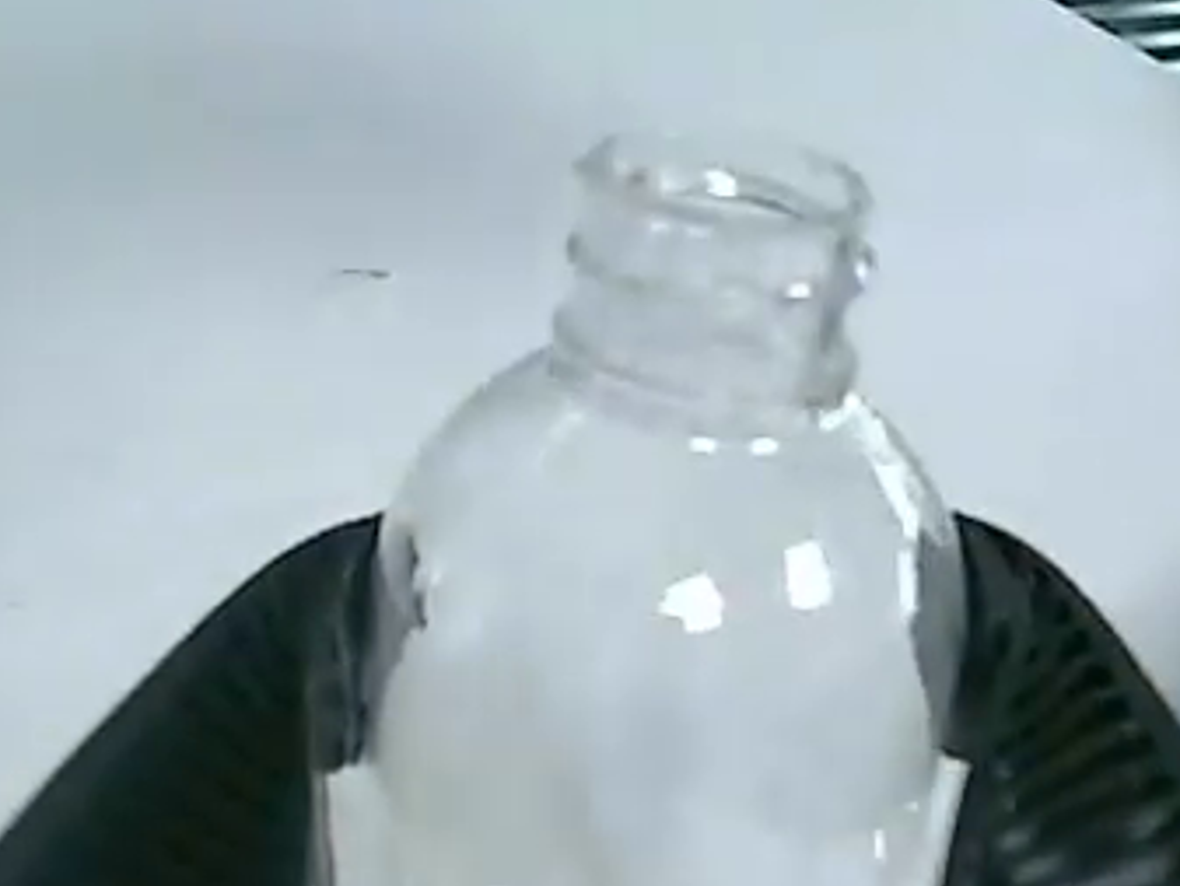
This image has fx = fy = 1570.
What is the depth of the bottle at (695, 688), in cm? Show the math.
True size ≈ 4.5 cm
Endpoints: (369, 669), (942, 704)
Apparent size = sqrt((942 - 369)^2 + (704 - 669)^2) = 574 px
Depth = focal length * true size / apparent size = 1570 * 4.5 / 574 = 12.3 cm
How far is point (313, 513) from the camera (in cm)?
30.5
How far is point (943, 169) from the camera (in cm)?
47.0
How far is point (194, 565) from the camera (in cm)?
28.5
